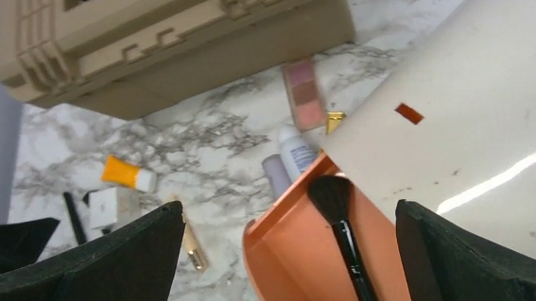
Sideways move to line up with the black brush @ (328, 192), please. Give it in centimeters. Right 2.4 centimeters
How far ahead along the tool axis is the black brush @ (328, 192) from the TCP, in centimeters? 9.0 centimeters
